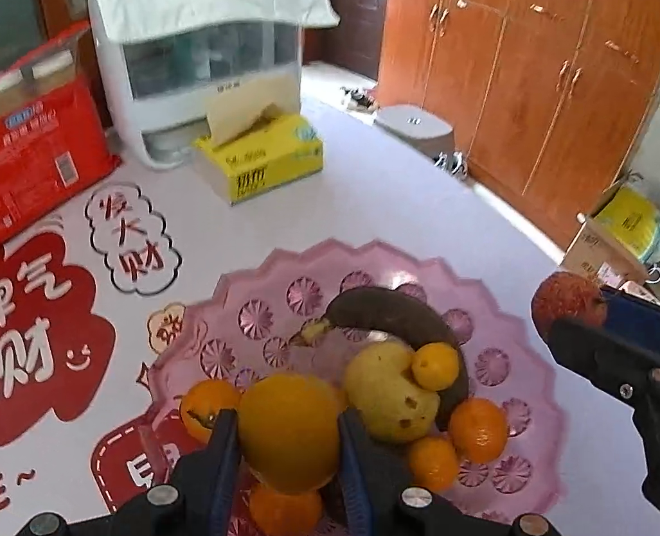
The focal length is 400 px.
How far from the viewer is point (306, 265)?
12.03 inches

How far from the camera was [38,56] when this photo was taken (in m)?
0.331

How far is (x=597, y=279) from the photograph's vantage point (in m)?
1.318

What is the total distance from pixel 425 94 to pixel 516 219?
0.789m

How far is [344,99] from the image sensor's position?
7.671ft

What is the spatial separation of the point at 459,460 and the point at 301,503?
0.363 ft

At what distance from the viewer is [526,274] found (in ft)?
1.369

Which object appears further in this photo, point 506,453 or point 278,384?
point 506,453

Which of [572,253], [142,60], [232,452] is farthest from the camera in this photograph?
[572,253]

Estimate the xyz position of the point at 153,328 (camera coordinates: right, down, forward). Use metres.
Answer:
(-0.155, 0.051, 0.321)

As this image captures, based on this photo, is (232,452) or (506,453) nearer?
(232,452)

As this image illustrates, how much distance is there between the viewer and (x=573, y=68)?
1220mm

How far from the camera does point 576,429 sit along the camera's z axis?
292mm

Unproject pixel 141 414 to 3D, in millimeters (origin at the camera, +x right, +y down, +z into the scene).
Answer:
(-146, 111, 266)

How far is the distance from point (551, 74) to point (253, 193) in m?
1.531

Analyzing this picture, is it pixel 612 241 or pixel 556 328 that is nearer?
pixel 556 328

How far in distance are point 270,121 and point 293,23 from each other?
13.7 centimetres

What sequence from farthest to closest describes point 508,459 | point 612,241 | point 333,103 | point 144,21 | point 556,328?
point 333,103
point 612,241
point 144,21
point 508,459
point 556,328

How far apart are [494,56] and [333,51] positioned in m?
1.771

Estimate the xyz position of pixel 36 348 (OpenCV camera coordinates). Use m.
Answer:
(-0.273, 0.067, 0.290)

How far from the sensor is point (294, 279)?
30.3 centimetres

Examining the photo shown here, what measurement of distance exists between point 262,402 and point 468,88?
76.99 inches

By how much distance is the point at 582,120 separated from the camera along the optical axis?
51.11 inches
